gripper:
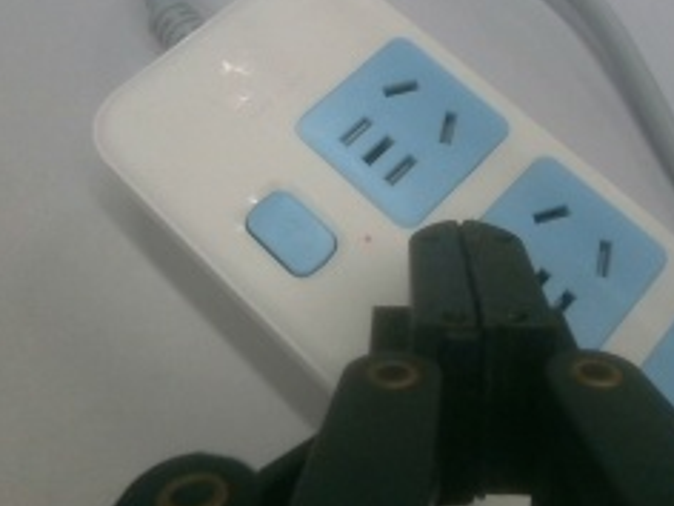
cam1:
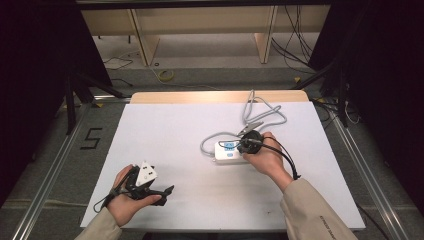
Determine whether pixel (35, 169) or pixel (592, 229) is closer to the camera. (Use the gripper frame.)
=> Pixel (592, 229)
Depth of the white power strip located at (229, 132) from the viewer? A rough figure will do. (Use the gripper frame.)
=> About 131 millimeters
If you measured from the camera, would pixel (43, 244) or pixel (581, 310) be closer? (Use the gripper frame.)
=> Pixel (581, 310)
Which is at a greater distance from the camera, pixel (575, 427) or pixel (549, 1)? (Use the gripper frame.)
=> Pixel (549, 1)
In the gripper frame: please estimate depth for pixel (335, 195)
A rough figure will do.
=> About 126 millimeters
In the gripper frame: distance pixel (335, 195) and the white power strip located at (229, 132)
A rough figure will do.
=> About 26 millimeters
